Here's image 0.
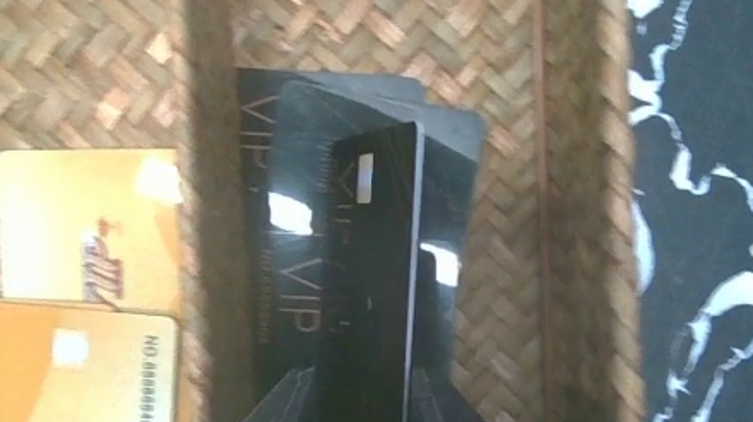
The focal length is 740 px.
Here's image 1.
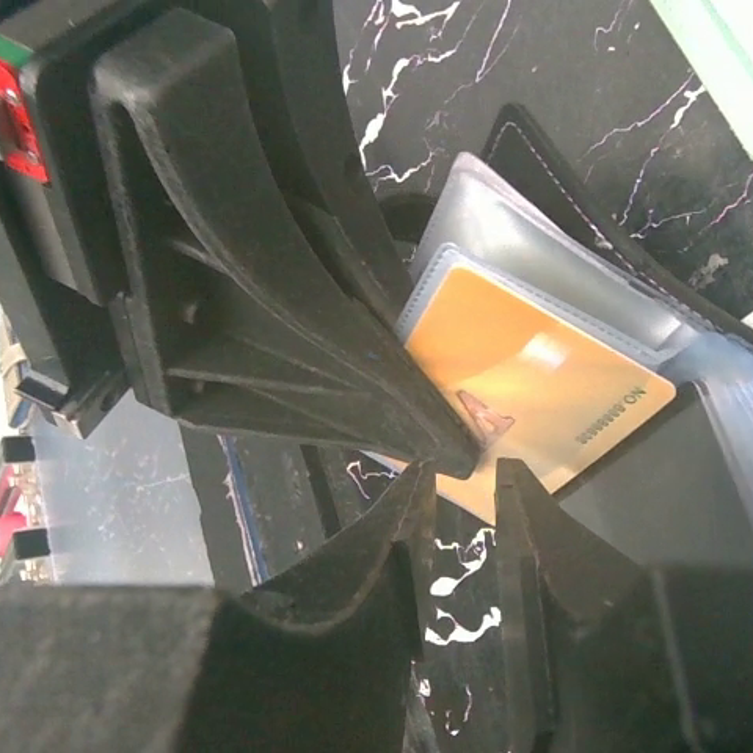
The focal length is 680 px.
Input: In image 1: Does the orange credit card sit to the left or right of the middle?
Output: Right.
